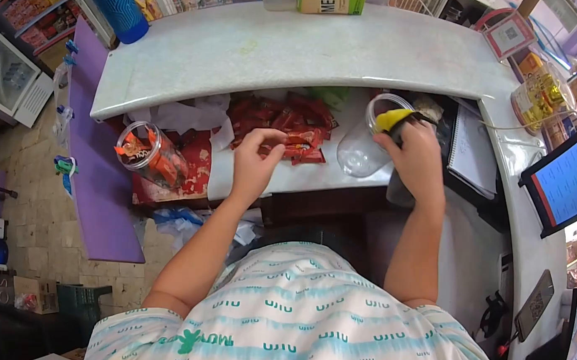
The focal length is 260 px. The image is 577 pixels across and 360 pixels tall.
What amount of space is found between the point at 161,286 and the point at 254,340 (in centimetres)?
22.1

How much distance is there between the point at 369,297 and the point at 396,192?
0.548 ft

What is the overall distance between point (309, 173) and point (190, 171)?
279mm

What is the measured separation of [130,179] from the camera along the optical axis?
56.6cm

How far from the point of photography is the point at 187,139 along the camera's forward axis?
2.001 feet

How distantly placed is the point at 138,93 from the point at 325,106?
41.7 cm

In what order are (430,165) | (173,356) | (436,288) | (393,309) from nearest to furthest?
(173,356)
(393,309)
(430,165)
(436,288)

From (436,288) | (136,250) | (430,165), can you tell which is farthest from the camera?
(136,250)

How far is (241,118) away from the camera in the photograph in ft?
1.977

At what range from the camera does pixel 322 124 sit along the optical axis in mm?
595

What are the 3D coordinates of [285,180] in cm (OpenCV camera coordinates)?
(-0.7, 0.1, 57.3)

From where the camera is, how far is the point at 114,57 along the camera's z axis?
1.456 feet

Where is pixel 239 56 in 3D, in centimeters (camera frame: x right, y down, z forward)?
(-8.5, -23.1, 43.2)

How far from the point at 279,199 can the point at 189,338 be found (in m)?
0.758

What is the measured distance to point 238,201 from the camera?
398 mm

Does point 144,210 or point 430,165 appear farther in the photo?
point 144,210

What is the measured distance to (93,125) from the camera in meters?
0.462

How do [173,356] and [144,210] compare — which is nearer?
[173,356]

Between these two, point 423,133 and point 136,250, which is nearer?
point 423,133

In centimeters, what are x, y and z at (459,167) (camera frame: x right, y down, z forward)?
(37.9, -4.0, 47.7)

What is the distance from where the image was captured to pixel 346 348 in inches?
7.15

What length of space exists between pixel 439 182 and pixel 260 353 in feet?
0.930

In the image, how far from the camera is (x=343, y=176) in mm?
592
